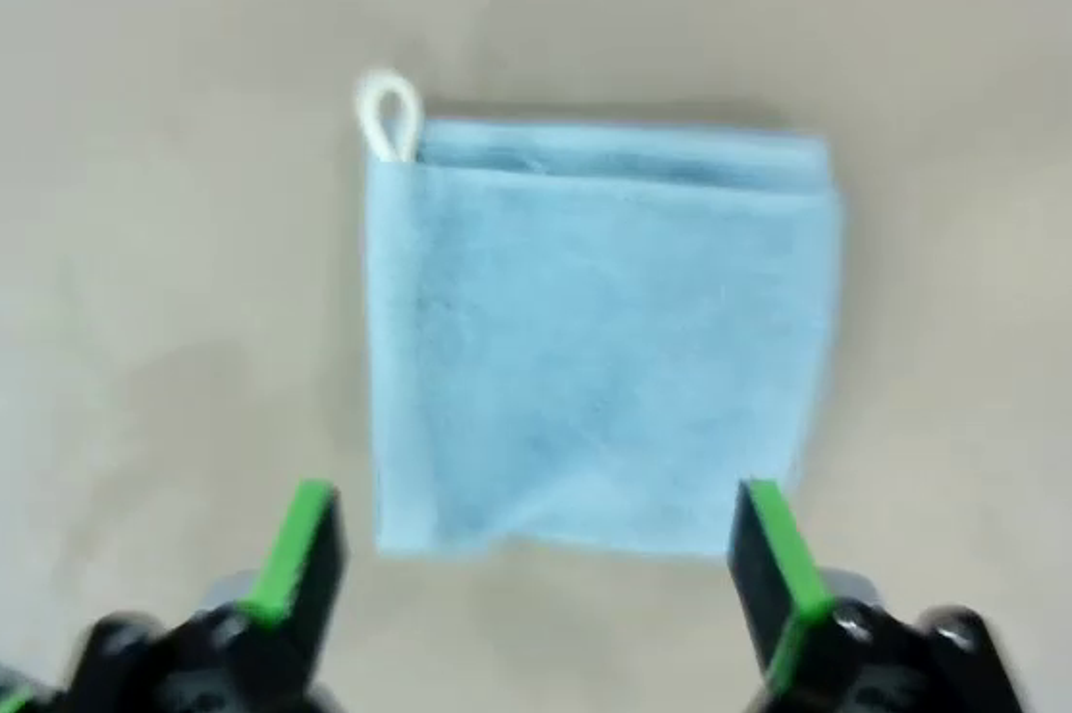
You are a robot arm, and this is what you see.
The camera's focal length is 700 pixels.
Would a computed width ratio of the towel at pixel (602,299) over the small white loop tag at pixel (378,83) above one be a mistake?
(A) yes
(B) no
B
Would you advise leaving a bigger empty area for the towel at pixel (602,299) than for the small white loop tag at pixel (378,83) on a desk?
(A) yes
(B) no
A
